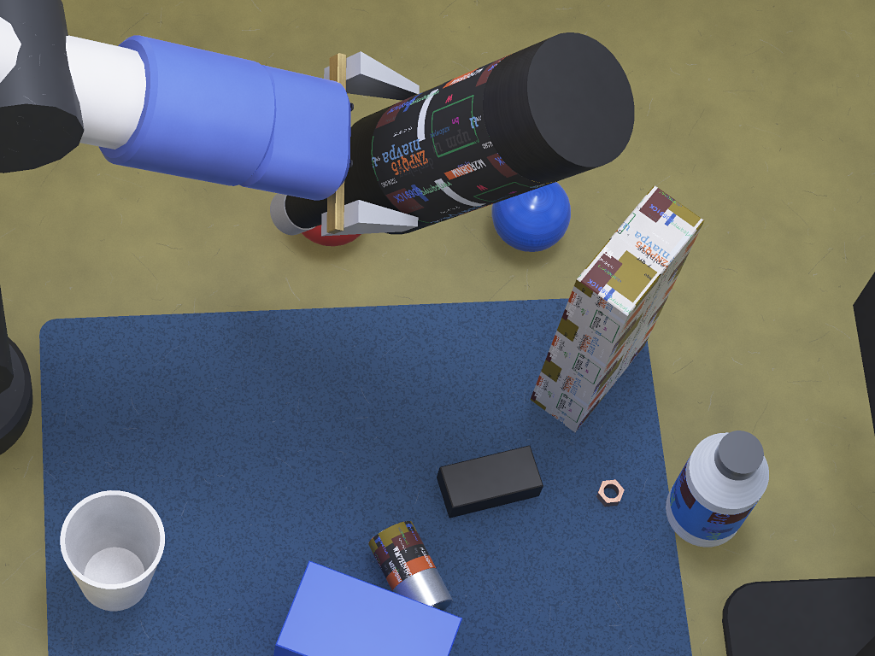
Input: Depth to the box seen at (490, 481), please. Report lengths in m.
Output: Estimated at 1.57 meters.
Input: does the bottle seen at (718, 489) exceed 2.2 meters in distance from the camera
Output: No
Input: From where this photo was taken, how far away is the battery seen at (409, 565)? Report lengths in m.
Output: Close to 1.53 meters.
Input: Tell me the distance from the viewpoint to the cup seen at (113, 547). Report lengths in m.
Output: 1.54 meters or so.
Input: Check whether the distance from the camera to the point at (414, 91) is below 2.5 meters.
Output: Yes
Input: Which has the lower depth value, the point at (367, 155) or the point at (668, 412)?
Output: The nearer one is the point at (367, 155).
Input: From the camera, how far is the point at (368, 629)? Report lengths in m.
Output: Looks like 1.47 meters.
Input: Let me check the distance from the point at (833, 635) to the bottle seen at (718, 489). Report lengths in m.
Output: Estimated: 0.14 meters.
